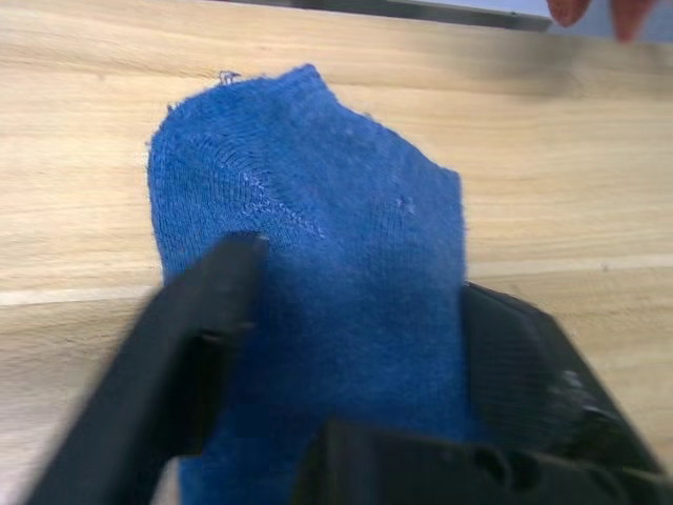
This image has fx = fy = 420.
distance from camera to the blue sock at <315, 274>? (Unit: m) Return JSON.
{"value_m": 0.099}
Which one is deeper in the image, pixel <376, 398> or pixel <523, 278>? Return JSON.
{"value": "pixel <523, 278>"}
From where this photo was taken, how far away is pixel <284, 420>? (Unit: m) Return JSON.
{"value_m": 0.089}
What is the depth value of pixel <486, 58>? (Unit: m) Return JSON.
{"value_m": 0.154}
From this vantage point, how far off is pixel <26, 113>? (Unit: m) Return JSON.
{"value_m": 0.123}
